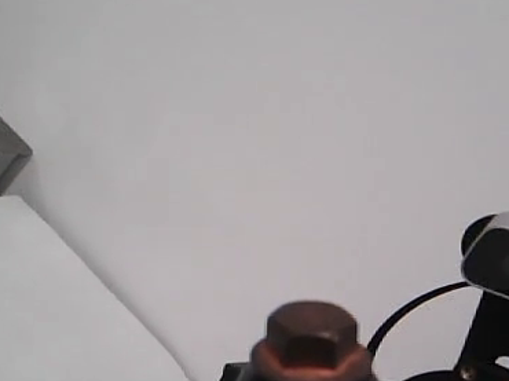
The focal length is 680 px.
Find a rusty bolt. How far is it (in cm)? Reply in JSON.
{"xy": [308, 350], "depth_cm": 10.8}
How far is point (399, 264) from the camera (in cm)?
70.5
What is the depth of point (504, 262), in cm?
20.4
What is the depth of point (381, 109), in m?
0.702
